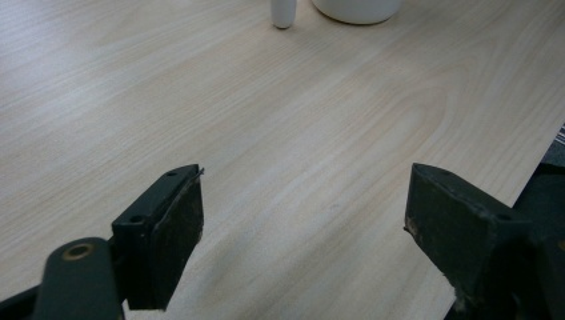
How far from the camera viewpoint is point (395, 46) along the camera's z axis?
203mm

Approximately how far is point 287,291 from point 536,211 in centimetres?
11.4

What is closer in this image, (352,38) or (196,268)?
(196,268)

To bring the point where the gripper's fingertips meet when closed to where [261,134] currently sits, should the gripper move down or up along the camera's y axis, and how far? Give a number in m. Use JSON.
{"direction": "up", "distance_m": 0.022}

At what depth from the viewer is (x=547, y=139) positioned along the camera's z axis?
0.162 metres

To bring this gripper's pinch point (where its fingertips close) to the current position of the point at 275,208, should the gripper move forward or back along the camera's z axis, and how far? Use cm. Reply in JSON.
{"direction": "forward", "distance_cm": 1.9}

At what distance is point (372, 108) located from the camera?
0.554 ft

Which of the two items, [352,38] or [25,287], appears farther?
[352,38]

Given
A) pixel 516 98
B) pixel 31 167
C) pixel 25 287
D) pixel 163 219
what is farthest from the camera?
pixel 516 98

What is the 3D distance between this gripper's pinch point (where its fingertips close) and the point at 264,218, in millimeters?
30

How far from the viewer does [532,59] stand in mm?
201

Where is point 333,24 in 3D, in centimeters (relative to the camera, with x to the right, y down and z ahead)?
(3.8, -10.1, 21.4)

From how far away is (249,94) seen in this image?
172 millimetres

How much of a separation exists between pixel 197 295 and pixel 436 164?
5.08 inches

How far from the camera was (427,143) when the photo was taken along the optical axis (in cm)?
15.7

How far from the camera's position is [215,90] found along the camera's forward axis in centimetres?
17.2

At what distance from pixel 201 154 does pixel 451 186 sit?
0.365 ft

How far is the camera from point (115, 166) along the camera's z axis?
141 mm

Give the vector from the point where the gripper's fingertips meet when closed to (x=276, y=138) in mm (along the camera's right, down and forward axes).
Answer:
(-13, -19, 41)

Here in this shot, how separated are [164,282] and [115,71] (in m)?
0.156

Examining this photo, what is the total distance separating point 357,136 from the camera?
15.7 cm

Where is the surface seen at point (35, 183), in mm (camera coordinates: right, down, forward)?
(-116, 11, 134)

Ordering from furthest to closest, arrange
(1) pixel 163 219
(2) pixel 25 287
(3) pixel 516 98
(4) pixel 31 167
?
(3) pixel 516 98, (4) pixel 31 167, (2) pixel 25 287, (1) pixel 163 219

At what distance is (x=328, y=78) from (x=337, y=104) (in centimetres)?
2.3

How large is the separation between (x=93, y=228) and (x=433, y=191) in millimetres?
133

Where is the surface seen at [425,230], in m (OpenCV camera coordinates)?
(0.043, 0.021, 0.086)

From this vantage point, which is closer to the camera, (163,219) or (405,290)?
(163,219)
